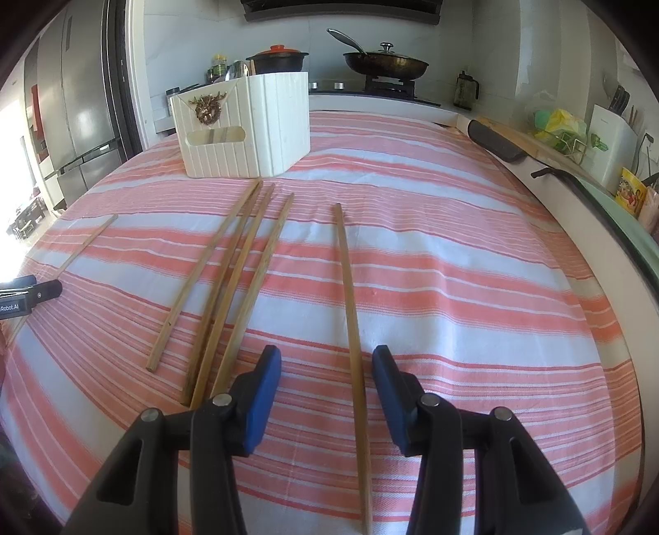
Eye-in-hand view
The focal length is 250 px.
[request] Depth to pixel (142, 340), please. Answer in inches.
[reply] 5.0 inches
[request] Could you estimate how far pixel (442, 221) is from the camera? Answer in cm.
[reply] 20.8 centimeters
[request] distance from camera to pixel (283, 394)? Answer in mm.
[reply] 112 millimeters
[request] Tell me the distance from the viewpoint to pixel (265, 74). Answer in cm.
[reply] 18.3 centimeters
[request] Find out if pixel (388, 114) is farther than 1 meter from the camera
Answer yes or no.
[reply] no
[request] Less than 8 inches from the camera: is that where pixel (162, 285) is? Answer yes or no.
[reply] yes
